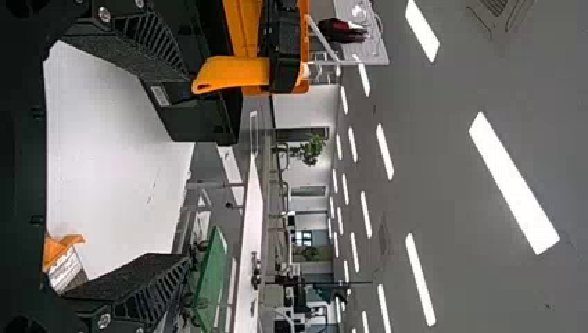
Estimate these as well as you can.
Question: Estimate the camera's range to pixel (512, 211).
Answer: about 2.30 m

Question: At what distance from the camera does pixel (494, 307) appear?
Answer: about 2.67 m

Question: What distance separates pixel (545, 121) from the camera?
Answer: about 2.07 m

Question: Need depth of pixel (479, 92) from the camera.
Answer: about 2.87 m

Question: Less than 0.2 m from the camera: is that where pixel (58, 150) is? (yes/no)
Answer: no

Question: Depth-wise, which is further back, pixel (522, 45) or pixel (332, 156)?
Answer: pixel (332, 156)

